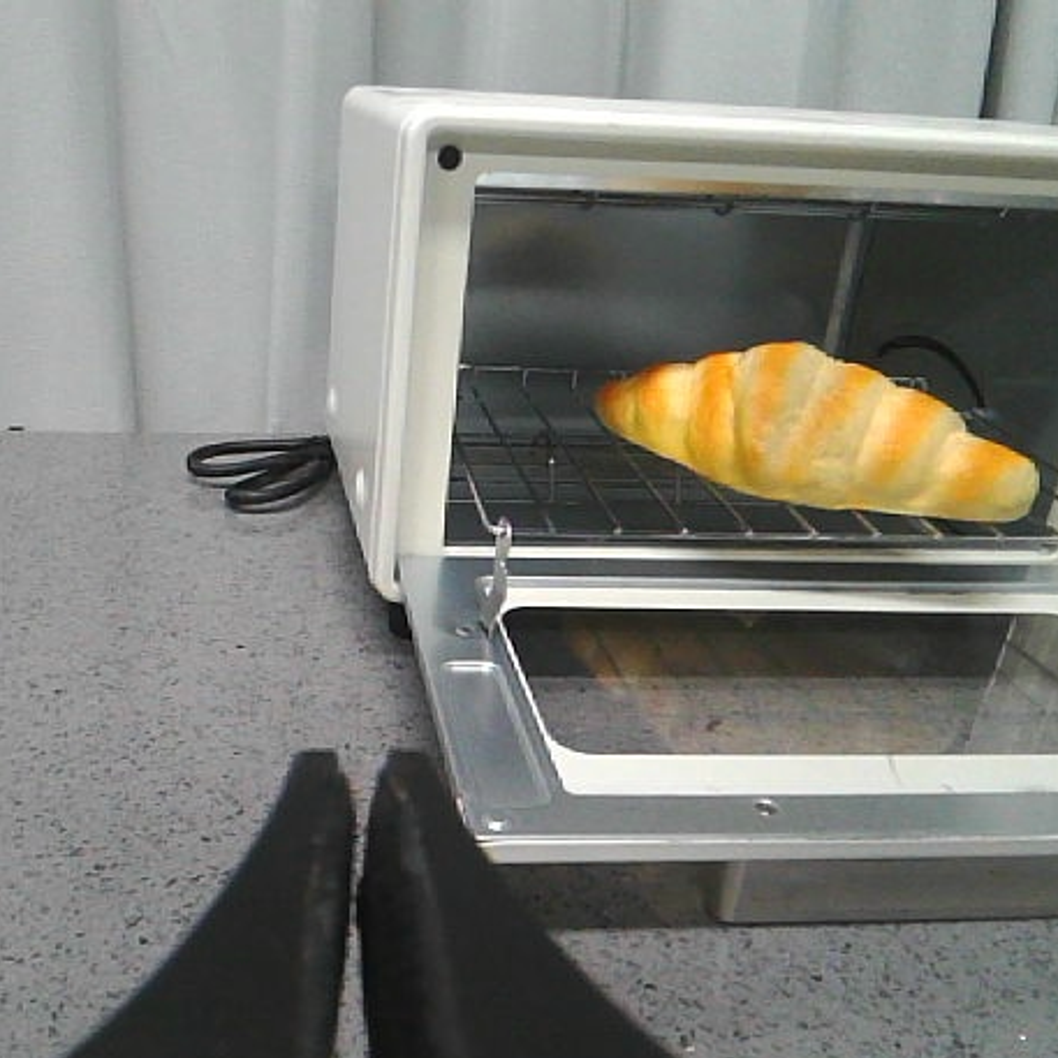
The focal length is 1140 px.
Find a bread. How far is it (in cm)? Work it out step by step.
Pixel: (783, 422)
Edge pixels: (797, 501), (843, 363)
Span in the image = sqrt((843 - 797)^2 + (501 - 363)^2) = 145 px
Real span: about 5.3 cm
Depth = focal length * real span / span in the image = 1140 * 5.3 / 145 = 41.7 cm
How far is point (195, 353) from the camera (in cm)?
68.3
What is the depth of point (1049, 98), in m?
0.693
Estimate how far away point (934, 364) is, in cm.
55.4
